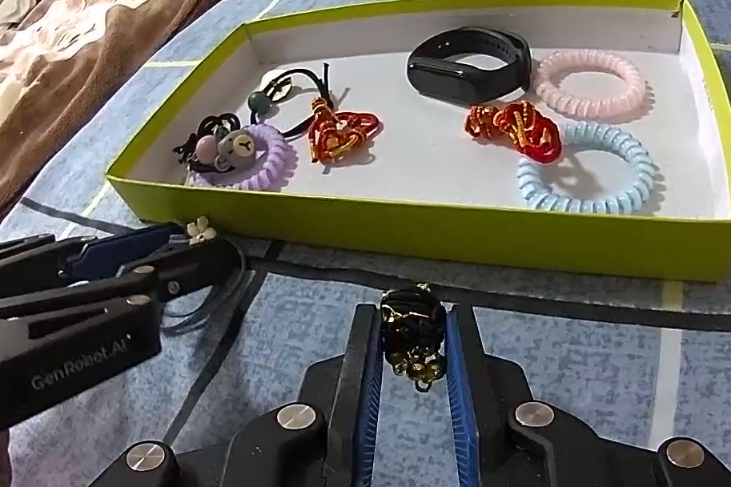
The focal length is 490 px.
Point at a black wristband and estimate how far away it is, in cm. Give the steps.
Pixel: (436, 77)
Opposite edges: (407, 66), (531, 66)
Apparent size = 531 - 407 = 124 px
True size ≈ 6.1 cm
Distance = focal length × true size / apparent size = 490 × 6.1 / 124 = 24.1 cm
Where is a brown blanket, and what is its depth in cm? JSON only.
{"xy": [50, 73], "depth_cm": 63.2}
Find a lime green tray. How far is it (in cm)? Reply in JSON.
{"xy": [645, 247], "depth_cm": 13.8}
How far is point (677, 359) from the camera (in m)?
0.129
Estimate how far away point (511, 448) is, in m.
0.070
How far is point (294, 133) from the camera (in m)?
0.249
